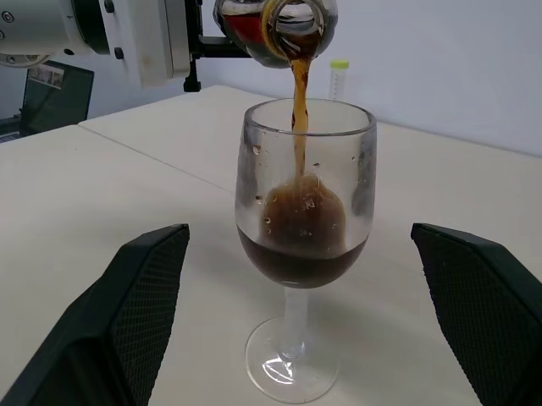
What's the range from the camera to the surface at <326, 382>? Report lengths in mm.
229 mm
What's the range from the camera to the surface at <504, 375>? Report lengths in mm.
64 mm
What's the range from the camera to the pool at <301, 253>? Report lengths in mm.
158 mm
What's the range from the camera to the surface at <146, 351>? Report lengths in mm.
69 mm
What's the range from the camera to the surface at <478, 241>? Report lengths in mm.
77 mm
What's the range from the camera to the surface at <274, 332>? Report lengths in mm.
262 mm
